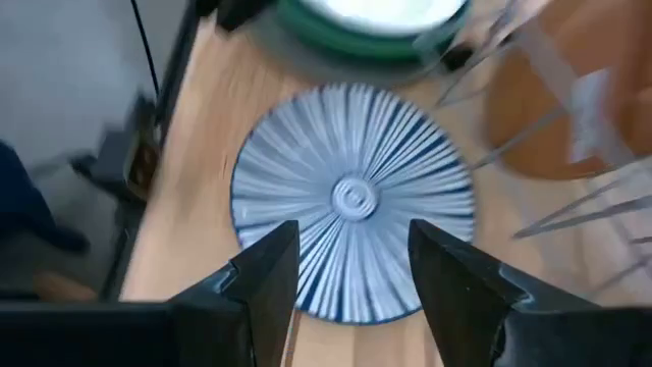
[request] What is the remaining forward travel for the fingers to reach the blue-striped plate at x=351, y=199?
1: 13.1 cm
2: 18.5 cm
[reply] 2
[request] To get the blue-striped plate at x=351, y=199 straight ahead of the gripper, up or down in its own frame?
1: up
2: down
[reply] 2
